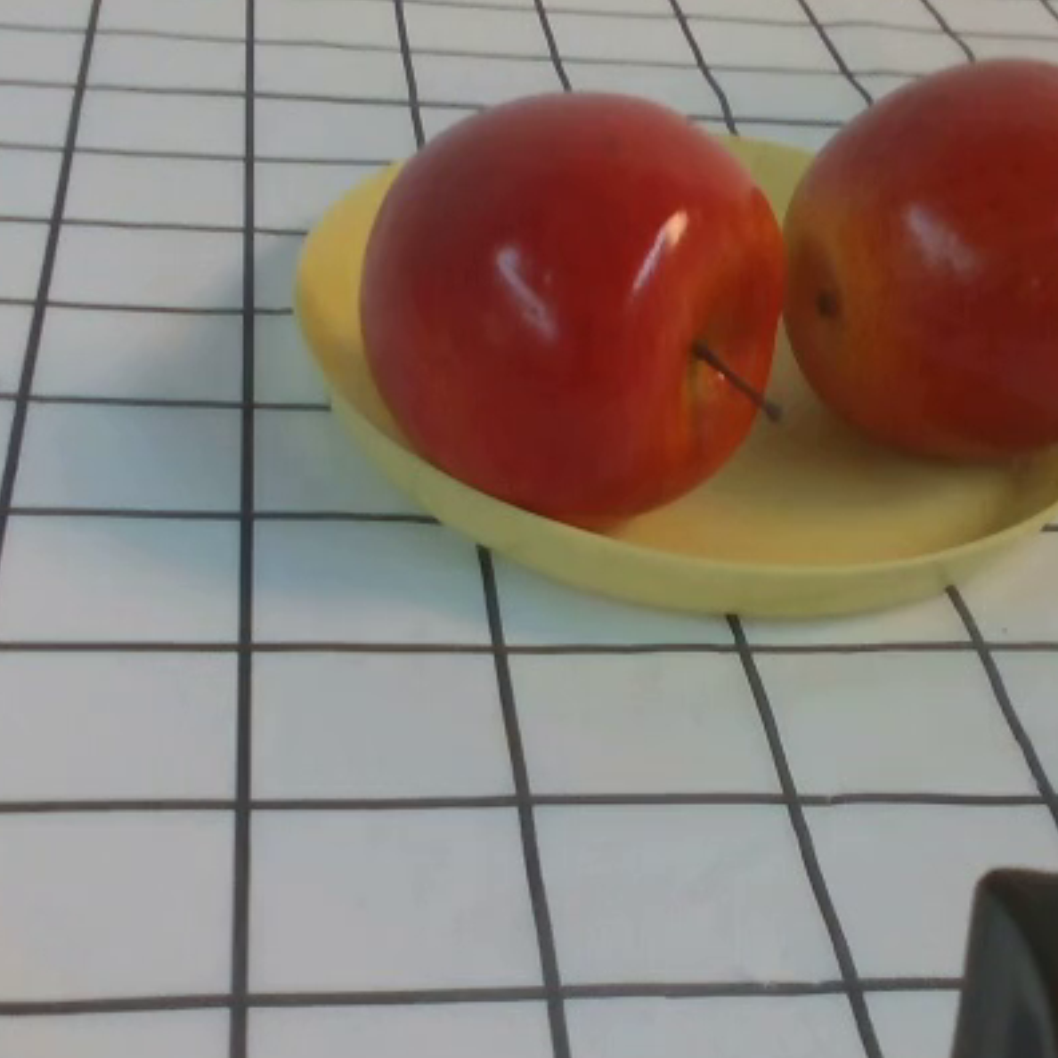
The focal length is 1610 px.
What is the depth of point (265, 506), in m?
0.336
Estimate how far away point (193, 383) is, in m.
0.367
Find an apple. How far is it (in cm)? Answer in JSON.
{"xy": [575, 239], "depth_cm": 28.7}
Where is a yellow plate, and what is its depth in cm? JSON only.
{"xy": [818, 522], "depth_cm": 34.6}
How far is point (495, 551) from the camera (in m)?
0.332
